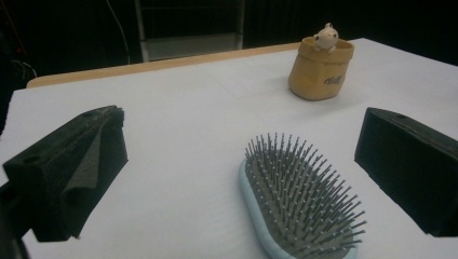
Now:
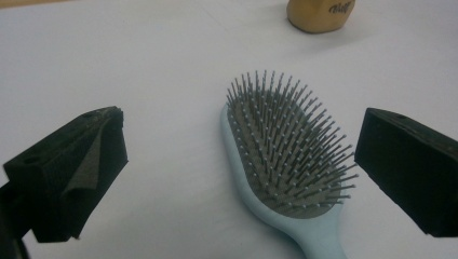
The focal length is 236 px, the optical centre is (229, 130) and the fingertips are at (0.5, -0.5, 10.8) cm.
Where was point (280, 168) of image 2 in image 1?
[296, 217]
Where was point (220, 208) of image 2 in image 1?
[243, 257]
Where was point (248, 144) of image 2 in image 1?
[266, 195]
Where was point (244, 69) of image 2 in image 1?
[257, 132]
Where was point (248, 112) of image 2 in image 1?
[264, 168]
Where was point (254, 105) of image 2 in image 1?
[269, 161]
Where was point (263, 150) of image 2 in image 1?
[280, 200]
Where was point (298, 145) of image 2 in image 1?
[311, 195]
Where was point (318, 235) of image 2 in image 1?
out of view
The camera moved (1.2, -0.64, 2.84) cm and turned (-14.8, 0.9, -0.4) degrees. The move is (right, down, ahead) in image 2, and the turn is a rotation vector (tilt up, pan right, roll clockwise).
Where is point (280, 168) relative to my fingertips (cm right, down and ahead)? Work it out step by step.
Match in image 1: (296, 217)
Lens distortion: small
Without the rotation = (296, 217) rotated by (14.8, -0.9, 0.4) degrees = (288, 153)
Disparity in y = 153 - 168 = -15 px
Pixels from centre = 153 - 130 = 23 px
Depth = (focal length * move down - pixels from centre * move ahead) / disparity = (236 * (-0.64) - 23 * 2.84) / (-15) = (-151.04 - 65.32) / (-15) = -216.36 / (-15) = 14.4 cm
Right of the camera = (x - centre x) * depth / focal length = (280 - 229) * 14.4 / 236 = 3.1 cm
Down from the camera = (y - centre y) * depth / focal length = (168 - 130) * 14.4 / 236 = 2.3 cm
Offset = (right, down, depth) - fingertips = (3.1, 2.3, 14.4) - (0.5, -0.5, 10.8) = (2.6, 2.8, 3.6) cm
Would the fingertips close on that exact spot? no
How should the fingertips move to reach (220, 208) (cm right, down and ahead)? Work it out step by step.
Match in image 1: (243, 257)
Lens distortion: small
Without the rotation = (243, 257) rotated by (14.8, -0.9, 0.4) degrees = (238, 187)
Disparity in y = 187 - 208 = -21 px
Pixels from centre = 187 - 130 = 57 px
Depth = (focal length * move down - pixels from centre * move ahead) / disparity = (236 * (-0.64) - 57 * 2.84) / (-21) = (-151.04 - 161.88) / (-21) = -312.92 / (-21) = 14.9 cm
Right of the camera = (x - centre x) * depth / focal length = (220 - 229) * 14.9 / 236 = -0.6 cm
Down from the camera = (y - centre y) * depth / focal length = (208 - 130) * 14.9 / 236 = 4.9 cm
Offset = (right, down, depth) - fingertips = (-0.6, 4.9, 14.9) - (0.5, -0.5, 10.8) = (-1.1, 5.4, 4.1) cm
Would the fingertips close on that exact spot? no
